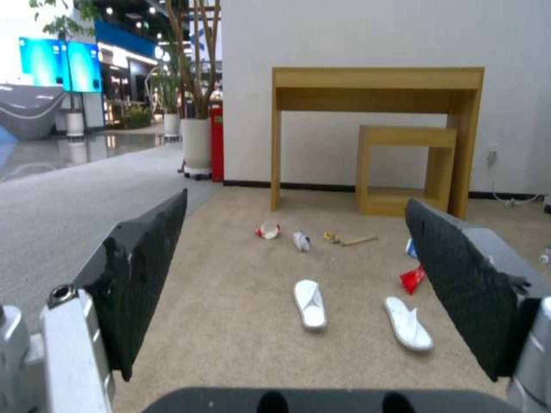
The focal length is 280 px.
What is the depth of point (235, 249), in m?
1.411
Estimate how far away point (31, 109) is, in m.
5.412
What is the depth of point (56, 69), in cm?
608.1
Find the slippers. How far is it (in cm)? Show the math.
Pixel: (310, 303)
Endpoints: (298, 308), (323, 302)
Span in pixels = √((323 - 298)² + (308 - 302)²) = 26 px
Actual span ≈ 9.4 cm
Distance from the camera = focal length × actual span / span in pixels = 280 × 9.4 / 26 = 101.2 cm
